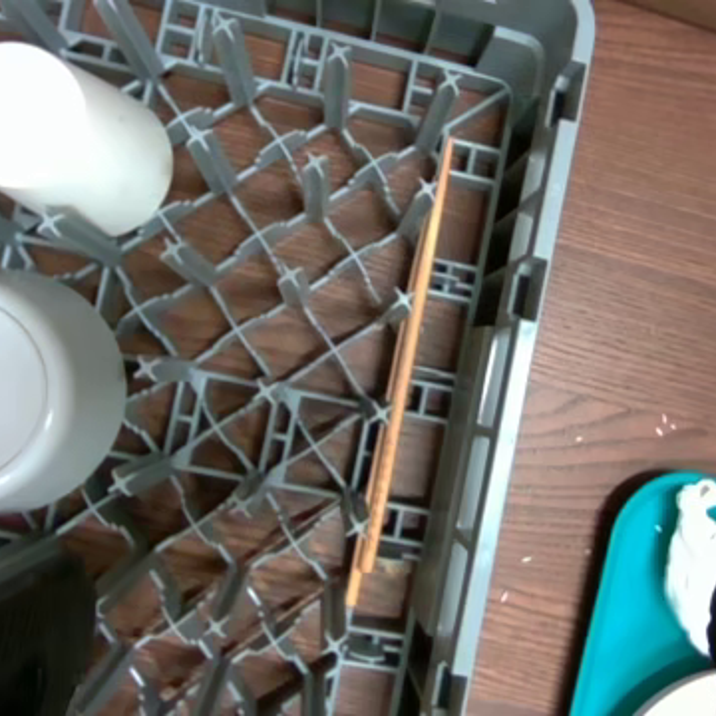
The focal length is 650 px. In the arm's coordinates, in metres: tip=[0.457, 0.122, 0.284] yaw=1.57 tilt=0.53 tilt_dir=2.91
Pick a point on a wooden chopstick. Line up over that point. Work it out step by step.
Wooden chopstick: at (418, 281)
Where the gripper would land: (336, 447)
Error right in the image ≈ 0.038 m
Error up in the image ≈ 0.088 m
Image right, in the arm's axes = (cos(yaw), sin(yaw)) = (cos(1.57), sin(1.57)) = (0.001, 1.000)
Image up, in the arm's axes = (-sin(yaw), cos(yaw)) = (-1.000, 0.001)
Move = error right * image right + error up * image up = 0.038 * (0.001, 1.000) + 0.088 * (-1.000, 0.001) = (-0.088, 0.038) m
New position = tip + move = (0.457, 0.122) + (-0.088, 0.038) = (0.369, 0.160) m
Distance to move = sqrt((-0.088)^2 + 0.038^2) = 0.096 m
Already lined up (within 0.02 m)? 0.096 >= 0.02, so no
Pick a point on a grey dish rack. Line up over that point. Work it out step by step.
Grey dish rack: at (406, 72)
Where the gripper would land: (336, 447)
Error right in the image ≈ 0.036 m
Error up in the image ≈ 0.220 m
Image right, in the arm's axes = (cos(yaw), sin(yaw)) = (cos(1.57), sin(1.57)) = (0.001, 1.000)
Image up, in the arm's axes = (-sin(yaw), cos(yaw)) = (-1.000, 0.001)
Move = error right * image right + error up * image up = 0.036 * (0.001, 1.000) + 0.220 * (-1.000, 0.001) = (-0.220, 0.036) m
New position = tip + move = (0.457, 0.122) + (-0.220, 0.036) = (0.237, 0.158) m
Distance to move = sqrt((-0.220)^2 + 0.036^2) = 0.223 m
Already lined up (within 0.02 m)? 0.223 >= 0.02, so no
